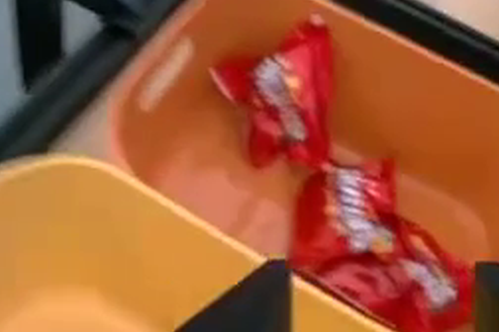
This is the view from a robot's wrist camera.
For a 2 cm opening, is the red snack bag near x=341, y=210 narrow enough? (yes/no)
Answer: No
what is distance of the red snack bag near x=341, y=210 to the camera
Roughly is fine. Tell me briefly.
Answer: The camera is separated from the red snack bag near x=341, y=210 by 32 cm.
